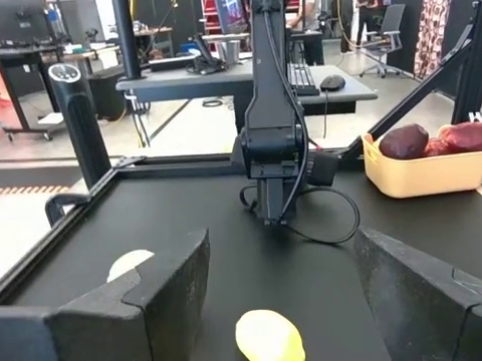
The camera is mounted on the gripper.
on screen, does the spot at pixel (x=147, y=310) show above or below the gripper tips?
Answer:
below
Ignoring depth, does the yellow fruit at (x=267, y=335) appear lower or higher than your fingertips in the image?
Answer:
lower
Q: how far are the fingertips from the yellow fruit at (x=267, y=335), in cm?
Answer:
22.3 cm
